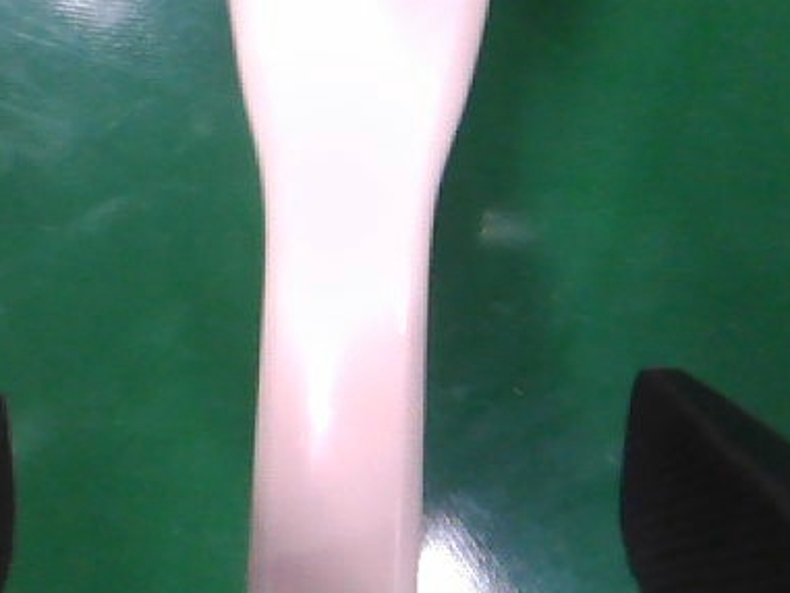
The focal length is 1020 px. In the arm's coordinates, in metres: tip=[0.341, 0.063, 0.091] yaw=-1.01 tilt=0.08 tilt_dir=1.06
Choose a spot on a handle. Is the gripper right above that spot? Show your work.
Handle: pixel (341, 253)
Spot straight below the gripper: (319, 380)
Error right in the image ≈ 0.002 m
Error up in the image ≈ 0.016 m
Image right, in the arm's axes = (cos(yaw), sin(yaw)) = (cos(-1.01), sin(-1.01)) = (0.532, -0.847)
Image up, in the arm's axes = (-sin(yaw), cos(yaw)) = (0.847, 0.532)
Move = error right · image right + error up · image up = 0.002 · (0.532, -0.847) + 0.016 · (0.847, 0.532) = (0.015, 0.007) m
Goal = tip + move = (0.341, 0.063) + (0.015, 0.007) = (0.356, 0.070) m
Distance to move = √(0.015² + 0.007²) = 0.017 m
Lined up (within 0.02 m)? 0.017 < 0.02, so yes
